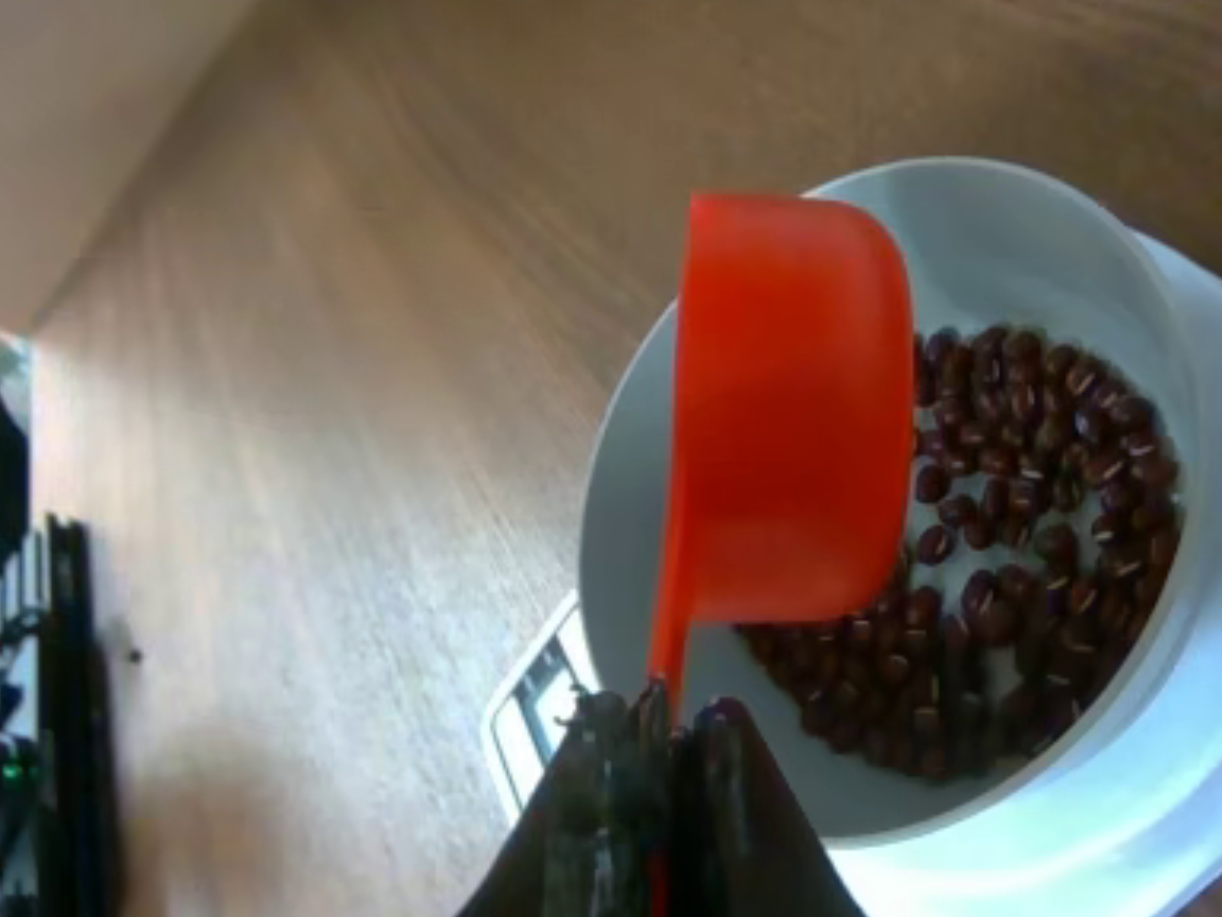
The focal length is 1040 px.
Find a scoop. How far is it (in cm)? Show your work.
Pixel: (793, 434)
Opposite edges: (673, 447), (904, 467)
Size in pixels = √((904 - 673)² + (467 - 447)²) = 232 px
True size ≈ 2.6 cm
Depth = focal length · true size / size in pixels = 1040 · 2.6 / 232 = 11.7 cm
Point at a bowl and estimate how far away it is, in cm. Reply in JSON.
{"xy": [1019, 256], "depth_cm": 19.1}
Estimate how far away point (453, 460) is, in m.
0.402
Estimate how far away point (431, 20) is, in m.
0.597
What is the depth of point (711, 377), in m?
0.115
